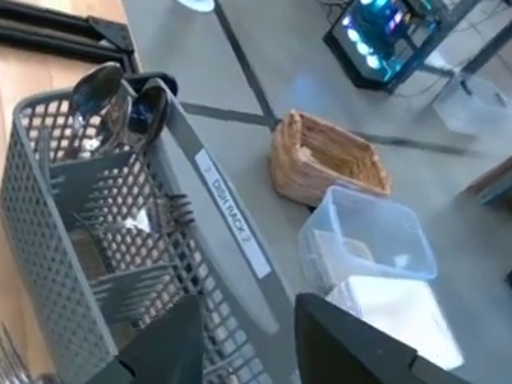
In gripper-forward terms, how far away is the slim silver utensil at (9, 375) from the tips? 23.9 cm
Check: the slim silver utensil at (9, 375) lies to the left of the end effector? yes
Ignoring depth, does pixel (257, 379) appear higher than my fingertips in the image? no
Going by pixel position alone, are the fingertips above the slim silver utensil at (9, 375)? yes
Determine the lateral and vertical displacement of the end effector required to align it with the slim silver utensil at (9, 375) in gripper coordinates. left by 16.8 cm, down by 19.1 cm
